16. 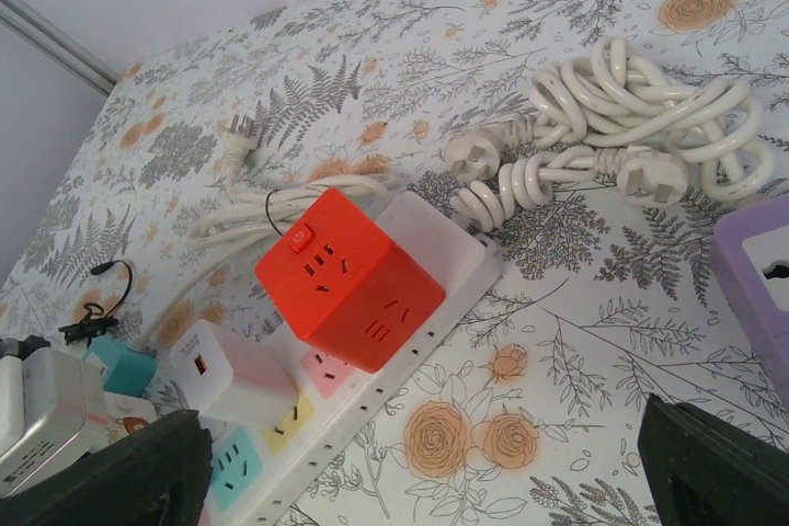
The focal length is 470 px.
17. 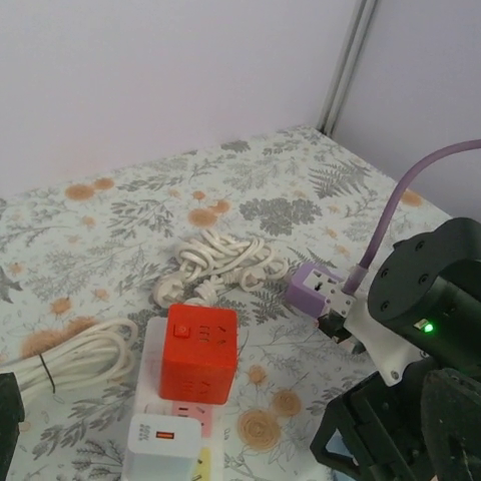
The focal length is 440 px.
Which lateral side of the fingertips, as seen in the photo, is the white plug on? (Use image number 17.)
left
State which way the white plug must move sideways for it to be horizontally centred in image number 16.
right
